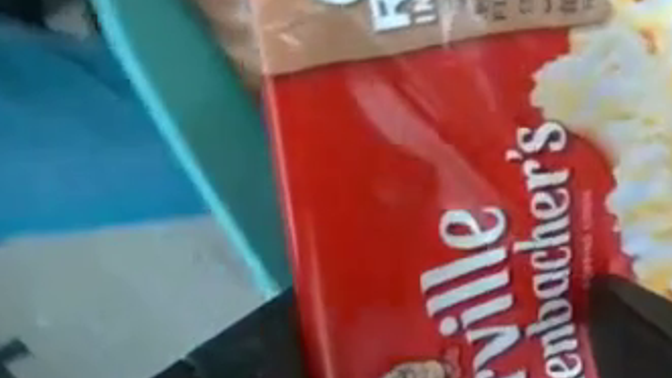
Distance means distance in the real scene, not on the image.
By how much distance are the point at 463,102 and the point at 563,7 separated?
20 mm

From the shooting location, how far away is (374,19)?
87 mm

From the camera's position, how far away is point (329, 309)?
9.1 centimetres

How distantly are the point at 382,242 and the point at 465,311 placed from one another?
1.7 cm

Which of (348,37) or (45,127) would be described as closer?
(348,37)

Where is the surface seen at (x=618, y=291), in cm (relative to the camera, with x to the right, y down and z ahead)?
(4.1, 1.5, 9.3)

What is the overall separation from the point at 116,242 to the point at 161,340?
235mm

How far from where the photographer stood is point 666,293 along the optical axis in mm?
106

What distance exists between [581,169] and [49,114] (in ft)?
1.490

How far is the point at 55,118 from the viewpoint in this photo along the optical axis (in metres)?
0.481

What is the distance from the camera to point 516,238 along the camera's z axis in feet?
0.313

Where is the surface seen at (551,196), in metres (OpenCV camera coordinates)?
(0.032, 0.001, 0.096)

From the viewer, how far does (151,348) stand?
1410 mm

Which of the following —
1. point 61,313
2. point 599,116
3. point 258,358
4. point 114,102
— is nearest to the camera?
point 258,358

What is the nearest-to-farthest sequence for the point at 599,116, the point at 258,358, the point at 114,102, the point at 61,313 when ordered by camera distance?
the point at 258,358, the point at 599,116, the point at 114,102, the point at 61,313

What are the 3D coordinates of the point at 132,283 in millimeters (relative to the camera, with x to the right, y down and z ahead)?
(-395, 186, 1332)

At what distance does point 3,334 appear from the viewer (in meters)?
1.532

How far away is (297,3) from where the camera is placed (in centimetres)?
8.5

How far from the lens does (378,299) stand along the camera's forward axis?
9.2 centimetres

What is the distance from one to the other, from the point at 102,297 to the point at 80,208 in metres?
0.928

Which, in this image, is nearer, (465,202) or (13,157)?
(465,202)

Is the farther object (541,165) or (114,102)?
(114,102)
